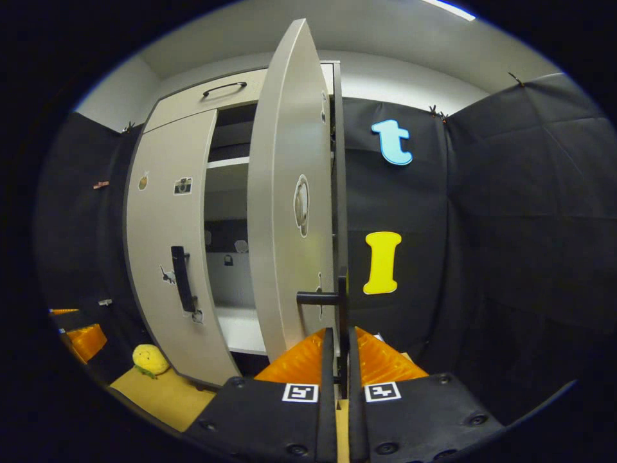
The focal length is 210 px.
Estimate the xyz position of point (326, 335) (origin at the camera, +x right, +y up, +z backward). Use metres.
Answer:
(0.010, -0.076, -0.117)

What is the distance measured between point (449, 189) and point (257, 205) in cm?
91.0

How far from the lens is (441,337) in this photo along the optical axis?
2.218ft

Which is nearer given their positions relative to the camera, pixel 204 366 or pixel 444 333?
pixel 204 366

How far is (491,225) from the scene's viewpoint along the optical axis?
510mm

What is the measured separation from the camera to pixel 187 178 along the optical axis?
0.317 m

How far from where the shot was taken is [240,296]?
62.4 centimetres

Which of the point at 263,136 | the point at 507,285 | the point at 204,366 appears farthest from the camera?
the point at 507,285

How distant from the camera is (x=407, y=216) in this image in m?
0.740

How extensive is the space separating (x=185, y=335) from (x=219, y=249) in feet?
1.124

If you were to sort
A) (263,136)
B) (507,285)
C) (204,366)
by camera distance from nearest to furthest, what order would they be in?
(263,136), (204,366), (507,285)

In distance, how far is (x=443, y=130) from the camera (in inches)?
28.89

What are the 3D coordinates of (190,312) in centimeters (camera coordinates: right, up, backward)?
(-23.6, -17.2, -32.5)

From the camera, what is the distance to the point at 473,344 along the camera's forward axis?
0.495 metres

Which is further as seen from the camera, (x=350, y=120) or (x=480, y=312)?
(x=350, y=120)

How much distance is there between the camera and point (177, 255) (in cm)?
29.0

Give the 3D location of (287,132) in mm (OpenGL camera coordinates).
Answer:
(-16, 74, -122)

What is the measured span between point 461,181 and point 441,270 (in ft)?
1.462

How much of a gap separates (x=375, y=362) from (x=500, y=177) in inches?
30.42

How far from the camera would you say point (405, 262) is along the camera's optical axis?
0.744 meters

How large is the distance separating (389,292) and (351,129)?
76.9cm

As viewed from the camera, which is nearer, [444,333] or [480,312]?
[480,312]

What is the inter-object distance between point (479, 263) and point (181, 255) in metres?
0.879
